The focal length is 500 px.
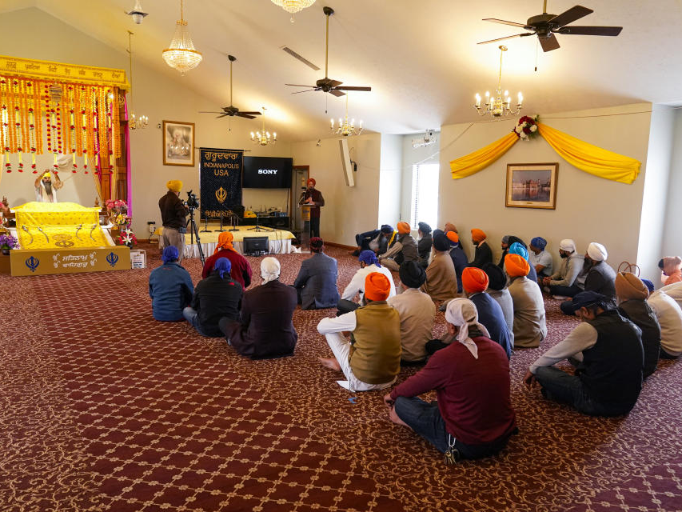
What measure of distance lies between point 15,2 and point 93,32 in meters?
1.48

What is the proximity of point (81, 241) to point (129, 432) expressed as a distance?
21.6ft

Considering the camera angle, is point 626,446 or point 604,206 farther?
point 604,206

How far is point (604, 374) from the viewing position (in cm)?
315

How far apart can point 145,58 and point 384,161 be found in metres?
6.08

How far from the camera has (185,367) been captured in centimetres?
403

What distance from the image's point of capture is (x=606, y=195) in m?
7.02

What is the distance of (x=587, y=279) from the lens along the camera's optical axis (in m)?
5.64

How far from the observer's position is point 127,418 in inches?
123

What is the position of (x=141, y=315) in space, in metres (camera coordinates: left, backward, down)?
(2.22, -5.56, 0.66)

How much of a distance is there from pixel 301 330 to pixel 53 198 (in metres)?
8.17

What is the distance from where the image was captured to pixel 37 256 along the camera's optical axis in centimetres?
771

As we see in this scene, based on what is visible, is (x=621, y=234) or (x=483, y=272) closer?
(x=483, y=272)

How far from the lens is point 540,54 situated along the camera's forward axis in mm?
6151

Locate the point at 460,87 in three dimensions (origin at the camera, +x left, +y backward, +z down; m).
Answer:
(-1.81, -7.61, -2.56)

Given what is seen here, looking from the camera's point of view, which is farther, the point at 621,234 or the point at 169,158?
the point at 169,158

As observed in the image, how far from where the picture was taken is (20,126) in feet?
31.5

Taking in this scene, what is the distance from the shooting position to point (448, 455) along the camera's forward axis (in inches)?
106

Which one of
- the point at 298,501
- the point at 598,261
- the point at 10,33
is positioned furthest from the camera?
the point at 10,33

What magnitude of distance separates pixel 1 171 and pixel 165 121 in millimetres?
3687

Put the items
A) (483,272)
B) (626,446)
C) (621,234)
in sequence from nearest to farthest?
(626,446), (483,272), (621,234)

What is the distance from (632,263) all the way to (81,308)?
277 inches

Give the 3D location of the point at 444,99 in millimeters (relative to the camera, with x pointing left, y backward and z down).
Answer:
(-1706, -8232, -2568)
